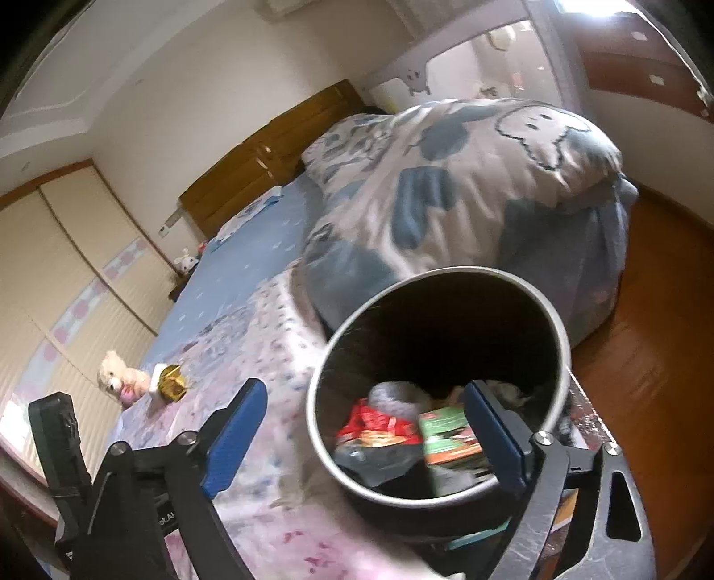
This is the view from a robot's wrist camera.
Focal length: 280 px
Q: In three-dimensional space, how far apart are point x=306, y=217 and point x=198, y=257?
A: 72.6 inches
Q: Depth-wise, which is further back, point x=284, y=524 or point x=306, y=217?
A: point x=306, y=217
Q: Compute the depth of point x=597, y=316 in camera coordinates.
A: 19.7 inches
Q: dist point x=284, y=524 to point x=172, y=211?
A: 109.0 inches
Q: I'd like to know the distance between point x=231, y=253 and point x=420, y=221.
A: 51.6 inches
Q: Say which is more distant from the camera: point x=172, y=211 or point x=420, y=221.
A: point x=172, y=211
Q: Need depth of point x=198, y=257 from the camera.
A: 89.8 inches
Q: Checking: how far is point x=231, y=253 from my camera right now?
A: 53.9 inches
